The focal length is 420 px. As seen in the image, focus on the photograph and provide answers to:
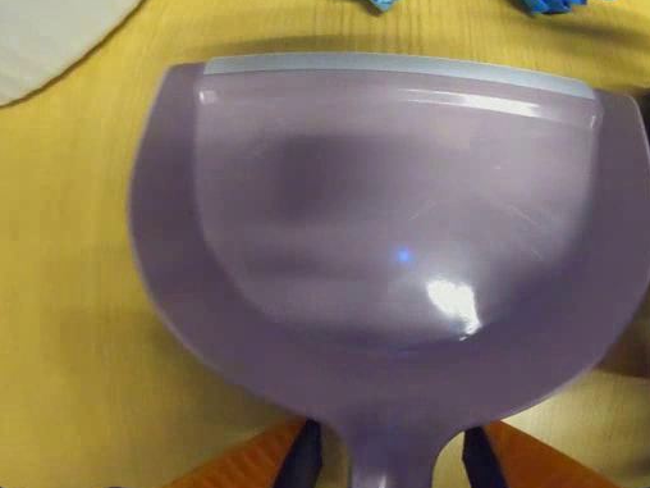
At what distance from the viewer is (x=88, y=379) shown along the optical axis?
0.524 ft

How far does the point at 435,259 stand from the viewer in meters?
0.153

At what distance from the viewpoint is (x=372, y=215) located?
0.157 metres

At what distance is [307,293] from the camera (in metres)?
0.158

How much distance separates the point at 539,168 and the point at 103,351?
209mm

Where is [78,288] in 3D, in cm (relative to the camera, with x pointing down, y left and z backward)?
(2.0, 11.4, -16.0)

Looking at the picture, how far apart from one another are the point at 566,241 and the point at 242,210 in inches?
5.21

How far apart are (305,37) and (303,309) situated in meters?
0.129

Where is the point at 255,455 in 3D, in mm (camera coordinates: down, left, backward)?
(80, 27, -120)

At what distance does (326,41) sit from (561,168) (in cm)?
11.5

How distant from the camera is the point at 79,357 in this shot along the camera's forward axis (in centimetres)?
16.0

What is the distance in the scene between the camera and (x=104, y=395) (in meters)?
0.159

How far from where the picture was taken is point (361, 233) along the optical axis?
0.517 feet

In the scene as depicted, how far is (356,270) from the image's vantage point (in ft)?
0.513
